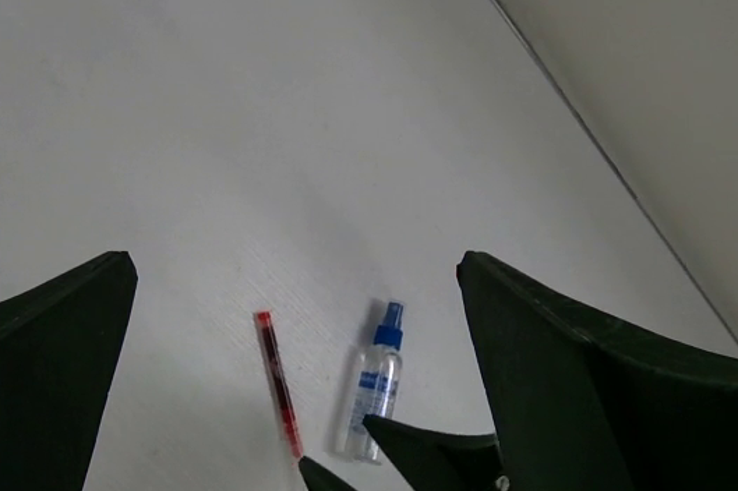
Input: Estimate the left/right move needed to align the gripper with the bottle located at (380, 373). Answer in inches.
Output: right: 2.2 inches
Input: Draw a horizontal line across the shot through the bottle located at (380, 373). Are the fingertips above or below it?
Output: above
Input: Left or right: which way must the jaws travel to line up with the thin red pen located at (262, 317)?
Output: left
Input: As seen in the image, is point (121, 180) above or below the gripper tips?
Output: above
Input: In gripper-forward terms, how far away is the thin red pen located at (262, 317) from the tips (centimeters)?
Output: about 11.5 centimeters
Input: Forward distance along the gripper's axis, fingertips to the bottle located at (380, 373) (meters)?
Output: about 0.088 meters
